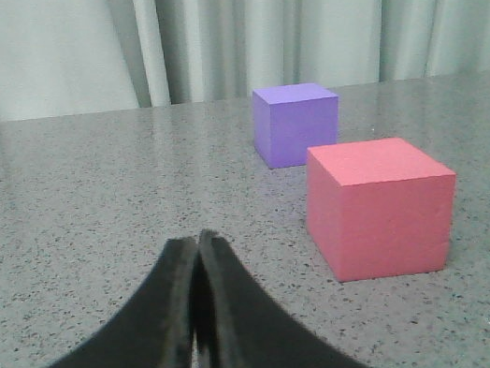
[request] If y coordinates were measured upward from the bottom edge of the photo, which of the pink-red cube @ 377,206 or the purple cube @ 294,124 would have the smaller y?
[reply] The pink-red cube
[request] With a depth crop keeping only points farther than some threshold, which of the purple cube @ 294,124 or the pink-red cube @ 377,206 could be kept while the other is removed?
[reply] The purple cube
